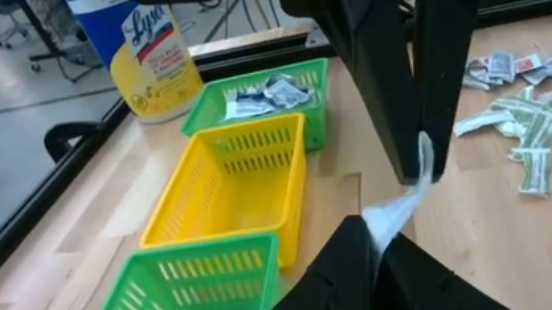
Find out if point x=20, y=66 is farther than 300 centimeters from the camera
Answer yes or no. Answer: yes
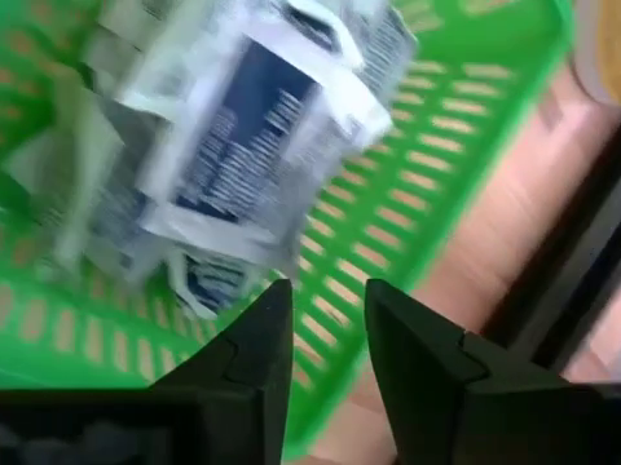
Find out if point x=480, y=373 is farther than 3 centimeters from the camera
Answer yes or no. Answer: yes
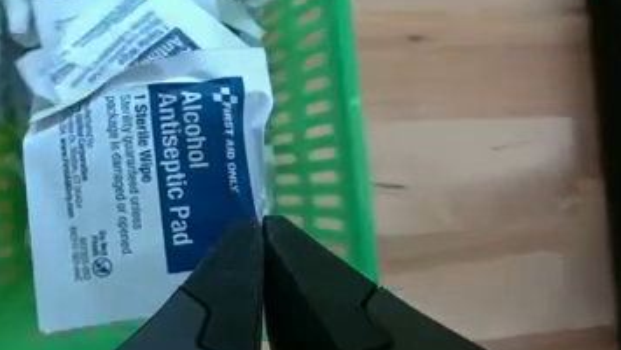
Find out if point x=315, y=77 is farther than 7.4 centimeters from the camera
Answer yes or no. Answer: yes
